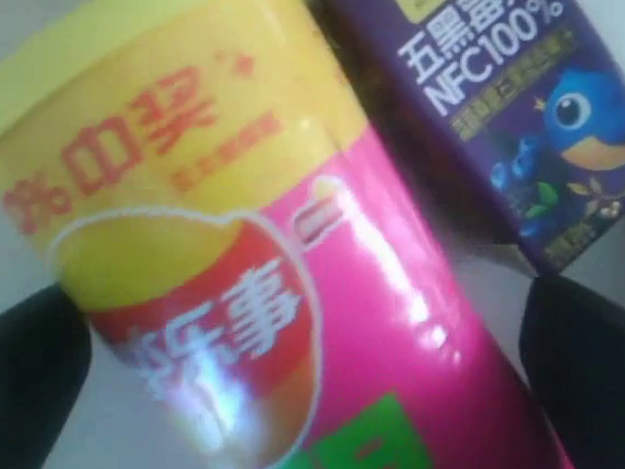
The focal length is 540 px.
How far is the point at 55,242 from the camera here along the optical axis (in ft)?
0.283

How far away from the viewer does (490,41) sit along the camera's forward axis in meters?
0.137

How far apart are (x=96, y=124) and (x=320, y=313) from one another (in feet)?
0.143

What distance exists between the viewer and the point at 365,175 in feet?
0.296

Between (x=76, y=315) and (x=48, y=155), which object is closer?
(x=48, y=155)

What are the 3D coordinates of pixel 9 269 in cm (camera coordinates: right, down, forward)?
(-7.8, 0.9, 14.1)

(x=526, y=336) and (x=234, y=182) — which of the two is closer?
(x=234, y=182)

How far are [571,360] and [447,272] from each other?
2.4 centimetres

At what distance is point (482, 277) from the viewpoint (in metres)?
0.169

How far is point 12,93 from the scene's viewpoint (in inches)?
3.06

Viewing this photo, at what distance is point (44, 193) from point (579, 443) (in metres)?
0.092

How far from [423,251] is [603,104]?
8.4cm

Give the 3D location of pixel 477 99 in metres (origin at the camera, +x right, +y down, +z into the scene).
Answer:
(0.042, -0.034, 0.137)

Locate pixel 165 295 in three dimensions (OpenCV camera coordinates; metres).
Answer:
(-0.023, 0.009, 0.083)

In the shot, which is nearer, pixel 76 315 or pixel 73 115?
pixel 73 115

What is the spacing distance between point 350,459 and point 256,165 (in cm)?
4.9

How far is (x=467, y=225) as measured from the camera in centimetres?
16.2

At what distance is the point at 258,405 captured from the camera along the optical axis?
0.285ft

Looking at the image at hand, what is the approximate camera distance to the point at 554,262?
0.459 feet

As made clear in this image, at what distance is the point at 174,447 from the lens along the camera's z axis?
15.3cm

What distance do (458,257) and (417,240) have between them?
0.078 m
